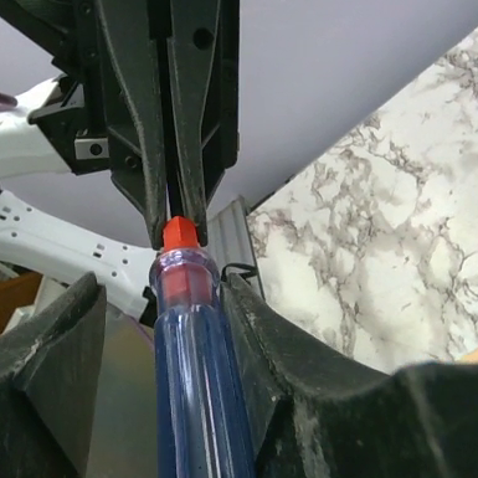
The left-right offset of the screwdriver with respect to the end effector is 10 millimetres to the right.
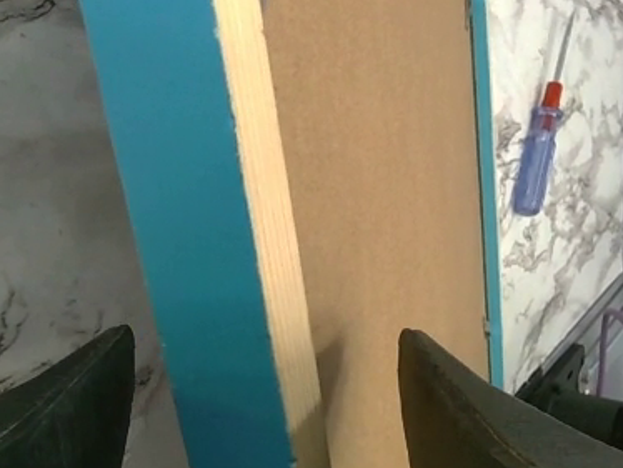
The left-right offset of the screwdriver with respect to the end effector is 187 millimetres to the right.
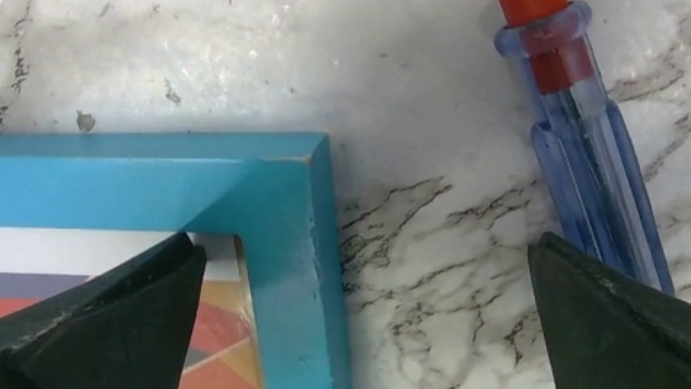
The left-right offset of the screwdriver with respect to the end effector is 51 millimetres to the right.
